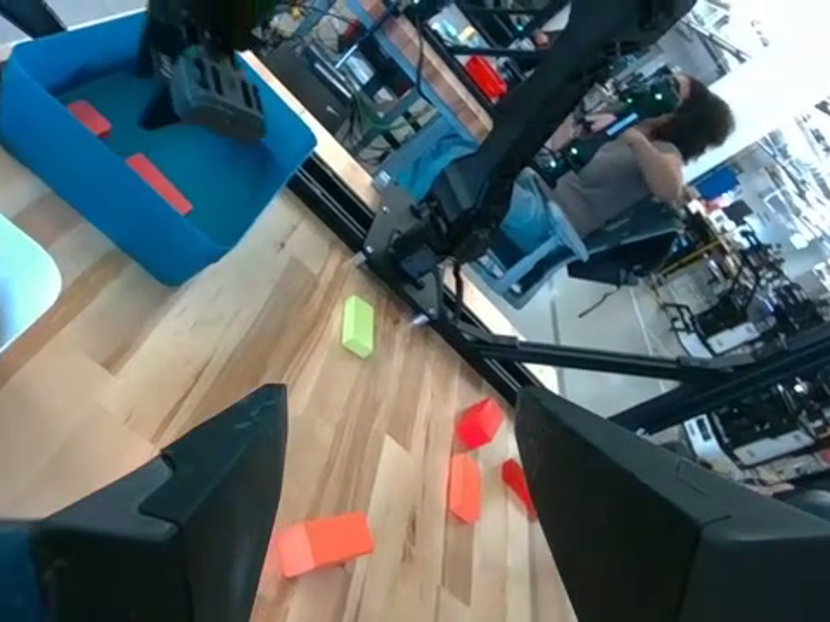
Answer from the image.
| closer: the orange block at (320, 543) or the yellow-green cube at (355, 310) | the orange block |
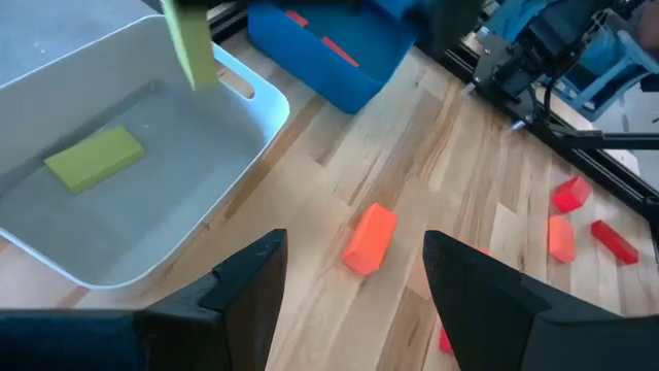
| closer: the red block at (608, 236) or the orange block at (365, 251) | the orange block |
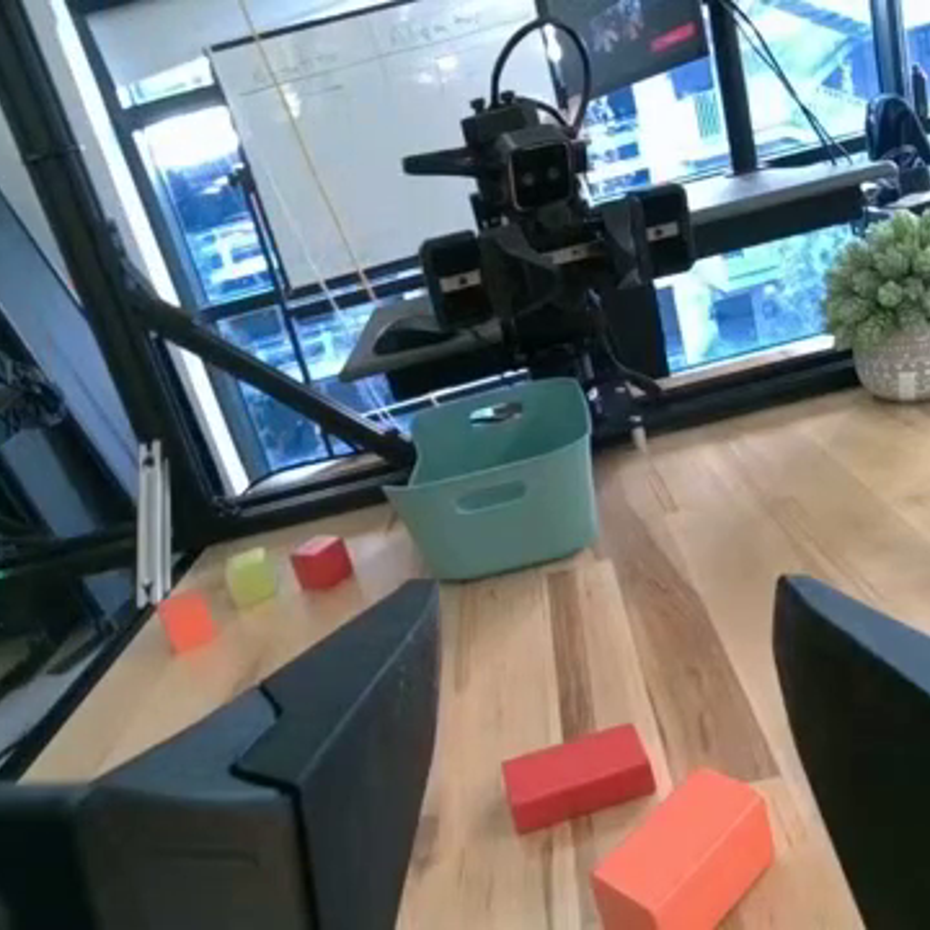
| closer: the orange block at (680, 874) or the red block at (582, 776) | the orange block |
